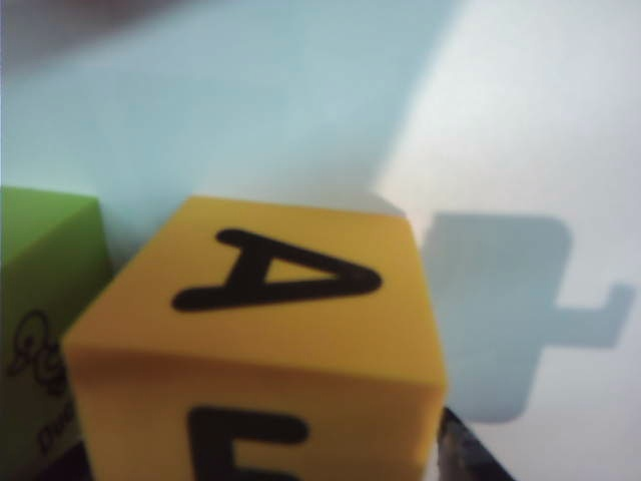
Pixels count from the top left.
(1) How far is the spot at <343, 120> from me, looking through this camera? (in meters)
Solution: approximately 0.094 meters
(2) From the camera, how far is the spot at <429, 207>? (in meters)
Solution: approximately 0.102 meters
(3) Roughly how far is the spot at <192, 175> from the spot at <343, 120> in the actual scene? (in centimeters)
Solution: approximately 3.6 centimeters
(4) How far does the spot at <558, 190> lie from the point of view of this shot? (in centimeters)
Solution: approximately 9.8 centimeters
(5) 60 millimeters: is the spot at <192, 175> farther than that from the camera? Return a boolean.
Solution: true
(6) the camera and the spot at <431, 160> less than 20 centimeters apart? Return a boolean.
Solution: true
